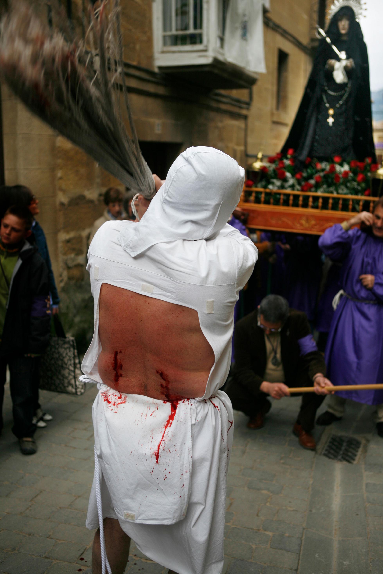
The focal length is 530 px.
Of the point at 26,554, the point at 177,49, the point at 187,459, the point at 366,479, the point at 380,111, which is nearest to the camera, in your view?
the point at 187,459

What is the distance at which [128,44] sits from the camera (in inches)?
284

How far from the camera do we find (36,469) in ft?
12.5

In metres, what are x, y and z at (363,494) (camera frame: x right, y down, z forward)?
(1.16, 1.40, 3.61)

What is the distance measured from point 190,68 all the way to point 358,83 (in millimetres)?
2846

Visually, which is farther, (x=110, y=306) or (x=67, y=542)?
(x=67, y=542)

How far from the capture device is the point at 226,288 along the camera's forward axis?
1907 millimetres

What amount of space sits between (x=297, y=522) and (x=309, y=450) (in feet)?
3.30

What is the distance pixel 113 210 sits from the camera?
609 cm

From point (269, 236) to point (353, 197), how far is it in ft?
5.69

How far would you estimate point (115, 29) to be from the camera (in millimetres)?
1794

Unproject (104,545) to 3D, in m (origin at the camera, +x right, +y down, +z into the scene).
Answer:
(-0.34, 1.02, 2.11)

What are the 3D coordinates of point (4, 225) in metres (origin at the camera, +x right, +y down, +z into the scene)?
(-1.34, -0.44, 3.82)

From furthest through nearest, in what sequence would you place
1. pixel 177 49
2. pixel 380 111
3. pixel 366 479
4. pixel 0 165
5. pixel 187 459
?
pixel 380 111, pixel 177 49, pixel 0 165, pixel 366 479, pixel 187 459

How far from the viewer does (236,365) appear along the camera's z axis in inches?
173

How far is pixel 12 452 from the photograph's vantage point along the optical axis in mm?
4031

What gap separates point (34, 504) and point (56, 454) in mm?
646

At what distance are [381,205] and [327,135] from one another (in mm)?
2421

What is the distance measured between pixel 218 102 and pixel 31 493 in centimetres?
845

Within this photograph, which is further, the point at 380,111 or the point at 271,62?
the point at 380,111

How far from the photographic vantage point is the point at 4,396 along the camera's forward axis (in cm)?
486

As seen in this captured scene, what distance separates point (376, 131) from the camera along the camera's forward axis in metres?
26.2

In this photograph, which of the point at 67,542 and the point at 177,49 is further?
the point at 177,49
